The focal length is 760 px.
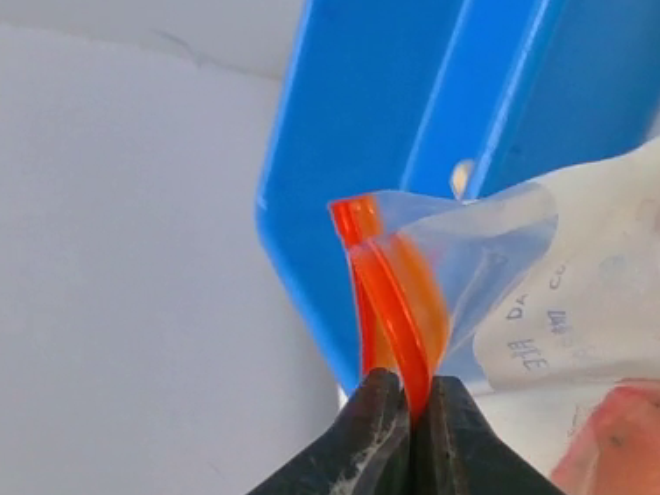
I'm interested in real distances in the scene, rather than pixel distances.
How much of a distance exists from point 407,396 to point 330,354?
15.91 inches

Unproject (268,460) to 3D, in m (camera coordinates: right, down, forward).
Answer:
(-0.061, 0.219, 0.773)

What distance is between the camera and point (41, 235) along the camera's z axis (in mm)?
758

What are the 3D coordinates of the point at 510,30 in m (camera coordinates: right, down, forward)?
(0.137, -0.163, 0.569)

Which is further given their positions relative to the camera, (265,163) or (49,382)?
(49,382)

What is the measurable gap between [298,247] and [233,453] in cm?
25.1

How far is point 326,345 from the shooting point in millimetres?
532

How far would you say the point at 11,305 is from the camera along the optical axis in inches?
28.86

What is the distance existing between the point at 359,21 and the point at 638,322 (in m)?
0.45

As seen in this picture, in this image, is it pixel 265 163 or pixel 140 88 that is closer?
pixel 265 163

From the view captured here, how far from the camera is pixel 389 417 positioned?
11.5cm

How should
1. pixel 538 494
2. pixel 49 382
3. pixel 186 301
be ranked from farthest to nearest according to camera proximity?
pixel 186 301 → pixel 49 382 → pixel 538 494

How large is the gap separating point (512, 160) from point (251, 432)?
1.597 ft

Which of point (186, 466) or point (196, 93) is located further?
point (196, 93)

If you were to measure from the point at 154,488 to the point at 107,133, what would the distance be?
0.36 m

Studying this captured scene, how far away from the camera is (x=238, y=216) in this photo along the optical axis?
0.83 metres

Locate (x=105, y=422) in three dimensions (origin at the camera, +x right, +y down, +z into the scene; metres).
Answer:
(-0.208, 0.166, 0.733)

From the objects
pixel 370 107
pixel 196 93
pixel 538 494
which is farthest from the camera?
pixel 196 93

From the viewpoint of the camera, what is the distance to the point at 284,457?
779 mm

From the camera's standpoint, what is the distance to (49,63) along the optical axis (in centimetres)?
80.4

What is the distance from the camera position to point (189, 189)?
2.681 ft

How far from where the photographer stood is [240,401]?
78.0 centimetres

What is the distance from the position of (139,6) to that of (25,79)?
0.14m
